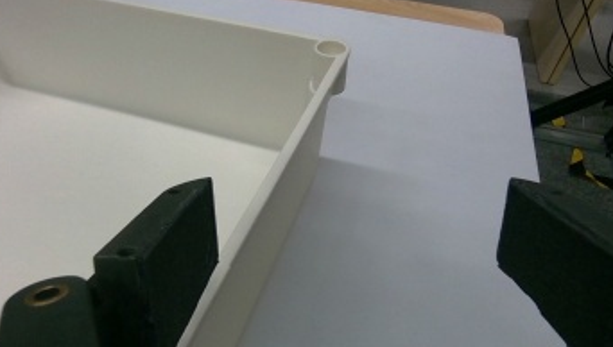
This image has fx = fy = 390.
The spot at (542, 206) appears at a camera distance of 0.081 meters.
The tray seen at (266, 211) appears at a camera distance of 0.139 meters.
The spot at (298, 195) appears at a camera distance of 0.210 meters.
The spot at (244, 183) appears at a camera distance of 0.240 meters.
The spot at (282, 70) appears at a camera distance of 0.228 meters.
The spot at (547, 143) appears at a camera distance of 1.171 meters.
